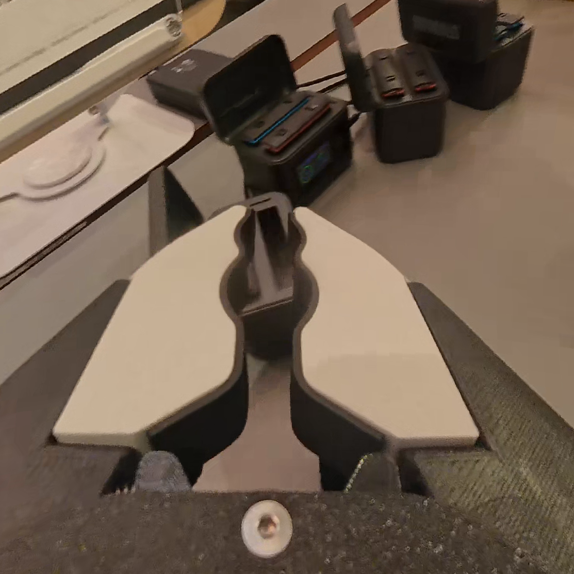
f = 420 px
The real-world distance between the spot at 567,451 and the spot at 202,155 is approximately 33.6 centimetres.
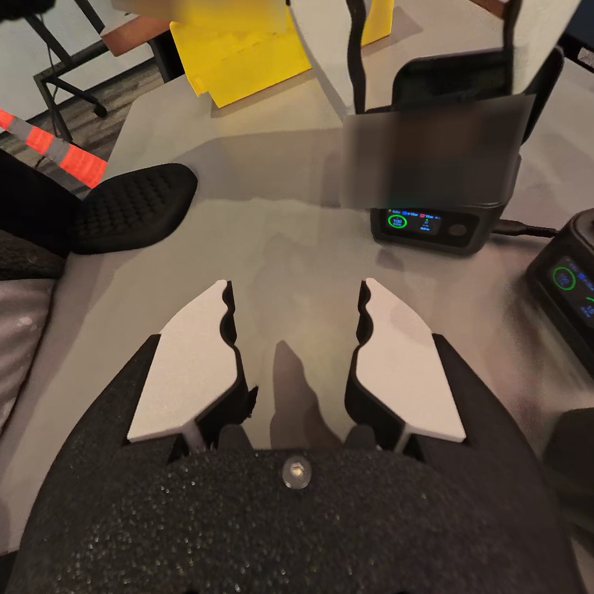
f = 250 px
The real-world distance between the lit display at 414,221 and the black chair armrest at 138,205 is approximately 30.1 centimetres.
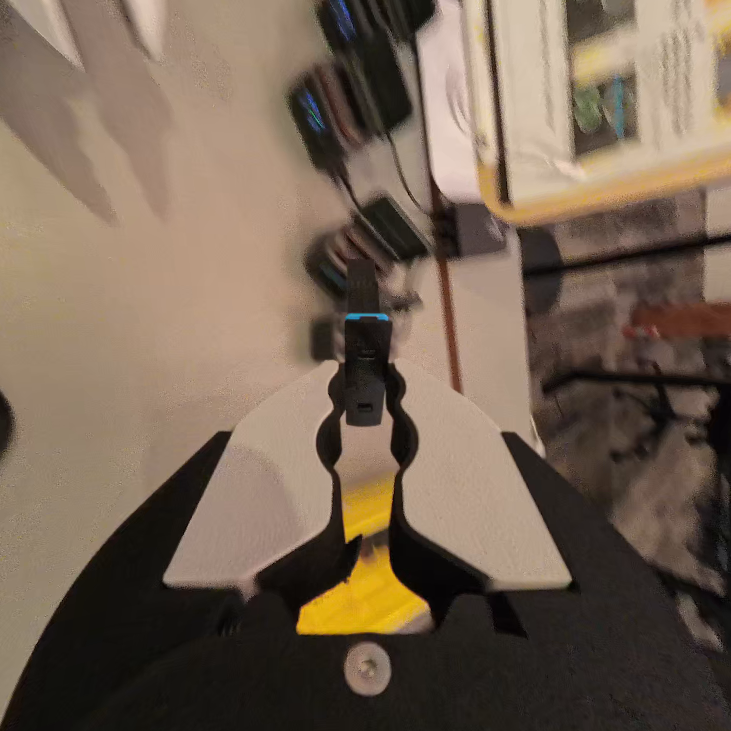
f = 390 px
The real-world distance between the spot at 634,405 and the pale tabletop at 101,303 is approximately 296.4 centimetres.
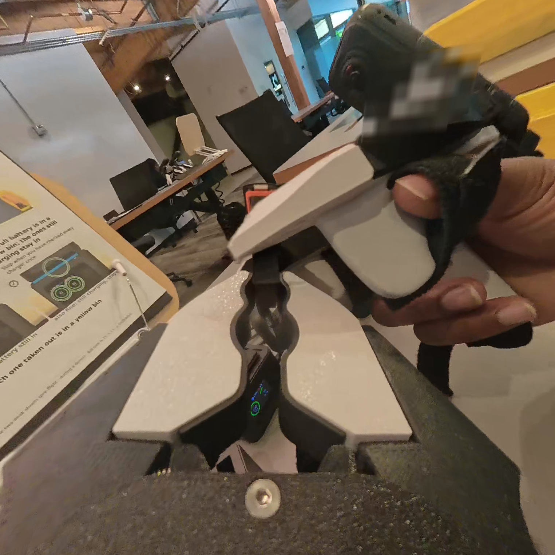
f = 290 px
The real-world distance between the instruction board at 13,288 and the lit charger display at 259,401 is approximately 24.8 centimetres.
